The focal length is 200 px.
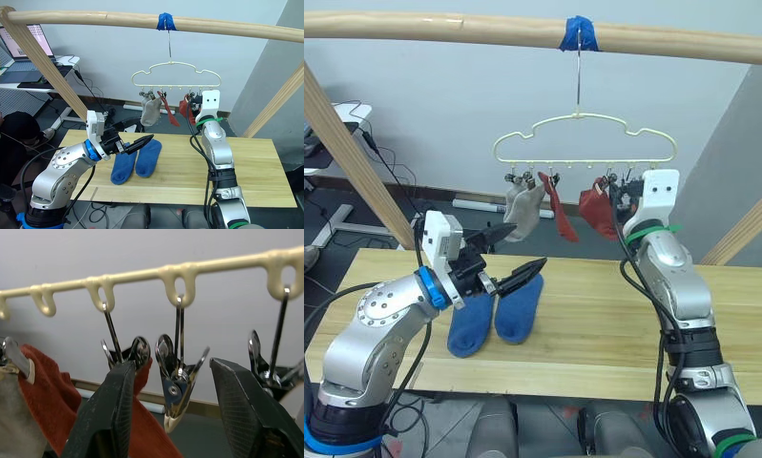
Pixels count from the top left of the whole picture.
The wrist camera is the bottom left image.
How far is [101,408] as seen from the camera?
0.07m

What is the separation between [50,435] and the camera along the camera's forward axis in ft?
0.54

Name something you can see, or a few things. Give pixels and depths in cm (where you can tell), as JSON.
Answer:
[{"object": "red sock", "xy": [47, 391], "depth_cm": 17.0}, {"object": "empty metal clip", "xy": [173, 389]}]

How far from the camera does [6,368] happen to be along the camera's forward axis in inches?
6.44

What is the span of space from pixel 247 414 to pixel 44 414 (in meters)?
0.16

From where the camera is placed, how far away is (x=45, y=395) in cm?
16.8

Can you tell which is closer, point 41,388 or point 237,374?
point 237,374

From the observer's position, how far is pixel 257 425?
6.1cm

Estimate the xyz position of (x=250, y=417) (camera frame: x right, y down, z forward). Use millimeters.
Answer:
(32, 24, 65)

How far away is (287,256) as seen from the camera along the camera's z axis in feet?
0.37

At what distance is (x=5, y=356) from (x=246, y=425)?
179 millimetres

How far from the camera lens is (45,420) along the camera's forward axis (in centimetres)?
16.3

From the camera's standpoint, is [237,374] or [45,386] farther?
[45,386]

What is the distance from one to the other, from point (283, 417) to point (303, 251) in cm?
10.2

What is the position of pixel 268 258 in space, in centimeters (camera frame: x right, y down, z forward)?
(7.0, -5.1, 11.7)

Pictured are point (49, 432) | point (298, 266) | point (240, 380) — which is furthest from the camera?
point (49, 432)

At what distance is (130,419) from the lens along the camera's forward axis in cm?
8.2

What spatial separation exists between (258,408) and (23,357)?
0.17m
